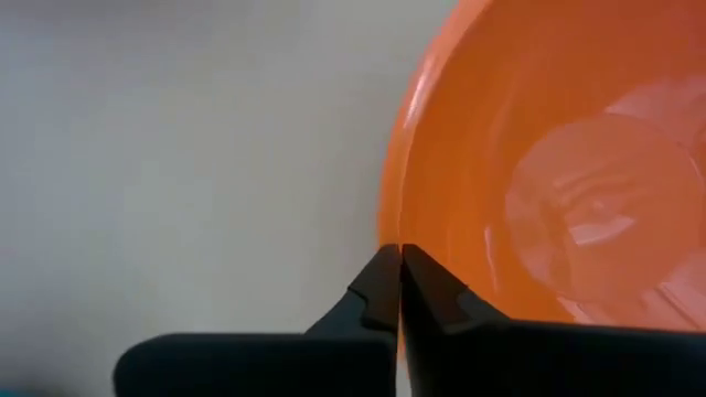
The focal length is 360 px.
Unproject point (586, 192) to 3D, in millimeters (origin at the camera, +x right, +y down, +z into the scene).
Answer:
(88, -3, 134)

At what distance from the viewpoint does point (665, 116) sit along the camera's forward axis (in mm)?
131

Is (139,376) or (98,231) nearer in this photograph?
(139,376)

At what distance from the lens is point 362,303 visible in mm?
69

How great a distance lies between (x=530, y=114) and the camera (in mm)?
129

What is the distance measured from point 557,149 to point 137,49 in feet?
0.832

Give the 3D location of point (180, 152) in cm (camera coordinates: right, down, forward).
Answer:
(-11.2, -3.1, 22.8)

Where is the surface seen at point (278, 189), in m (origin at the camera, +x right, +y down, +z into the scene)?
(-0.047, -0.007, 0.220)

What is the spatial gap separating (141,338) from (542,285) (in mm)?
241

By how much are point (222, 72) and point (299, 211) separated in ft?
0.332

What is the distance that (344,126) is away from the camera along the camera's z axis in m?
0.214

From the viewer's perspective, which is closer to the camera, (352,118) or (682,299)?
(682,299)

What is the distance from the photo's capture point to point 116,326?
0.773ft

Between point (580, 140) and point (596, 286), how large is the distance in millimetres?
55

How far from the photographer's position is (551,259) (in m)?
0.132

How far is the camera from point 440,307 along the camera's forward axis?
6.6cm

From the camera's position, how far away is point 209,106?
0.740 feet

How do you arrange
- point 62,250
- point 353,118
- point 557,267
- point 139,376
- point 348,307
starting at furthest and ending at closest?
point 62,250, point 353,118, point 557,267, point 348,307, point 139,376

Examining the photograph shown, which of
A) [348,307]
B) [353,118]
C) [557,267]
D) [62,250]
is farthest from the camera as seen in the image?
[62,250]

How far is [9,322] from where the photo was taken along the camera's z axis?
24.8 cm

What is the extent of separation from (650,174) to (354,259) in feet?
0.476

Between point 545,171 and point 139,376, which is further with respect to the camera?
point 545,171
